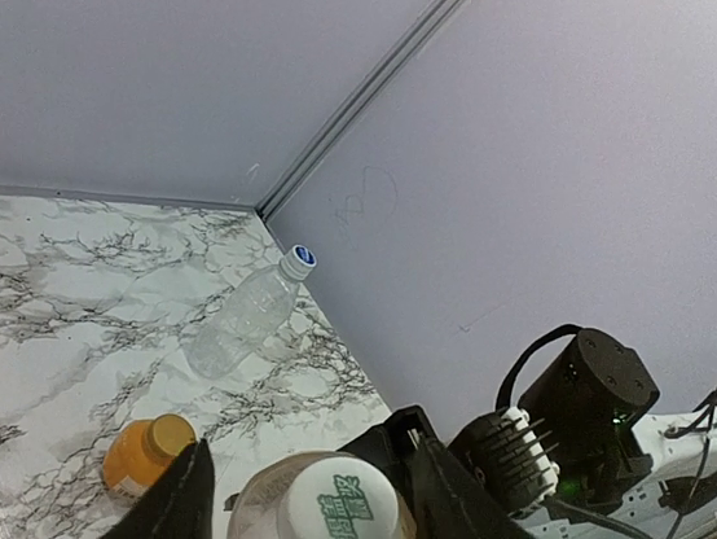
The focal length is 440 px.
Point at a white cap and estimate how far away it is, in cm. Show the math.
Location: (298, 261)
Endpoints: (288, 275), (309, 249)
Apparent span = sqrt((309 - 288)^2 + (275 - 249)^2) = 33 px
Physical span: about 3.5 cm
Distance = focal length * physical span / apparent span = 440 * 3.5 / 33 = 46.7 cm
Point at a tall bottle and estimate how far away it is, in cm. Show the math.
Location: (258, 306)
Endpoints: (233, 291), (274, 332)
Apparent span = sqrt((274 - 233)^2 + (332 - 291)^2) = 58 px
Physical span: about 6.3 cm
Distance = focal length * physical span / apparent span = 440 * 6.3 / 58 = 47.8 cm
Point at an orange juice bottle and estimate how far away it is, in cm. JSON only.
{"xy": [145, 447], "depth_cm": 30.2}
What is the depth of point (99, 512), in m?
0.314
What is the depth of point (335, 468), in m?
0.098
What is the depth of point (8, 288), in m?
0.409
